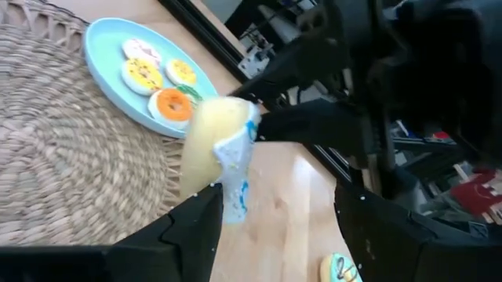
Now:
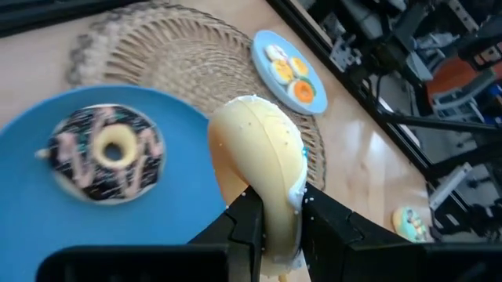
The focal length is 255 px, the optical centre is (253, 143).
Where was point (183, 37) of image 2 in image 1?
out of view
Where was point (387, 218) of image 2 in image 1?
[313, 270]
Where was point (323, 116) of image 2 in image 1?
hidden
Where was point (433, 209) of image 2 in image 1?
hidden
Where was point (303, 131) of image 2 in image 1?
[174, 164]
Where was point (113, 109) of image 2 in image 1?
out of view
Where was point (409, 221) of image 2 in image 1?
[339, 276]
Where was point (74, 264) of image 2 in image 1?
on the gripper
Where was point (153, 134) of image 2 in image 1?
out of view
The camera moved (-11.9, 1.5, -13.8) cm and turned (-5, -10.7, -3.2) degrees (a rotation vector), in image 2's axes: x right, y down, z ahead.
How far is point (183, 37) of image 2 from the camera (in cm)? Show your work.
Match in image 1: out of view, so can't triangulate
Depth ≈ 36.0 cm
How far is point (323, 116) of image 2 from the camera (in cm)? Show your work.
Match in image 1: hidden, so can't triangulate
Depth ≈ 51.4 cm
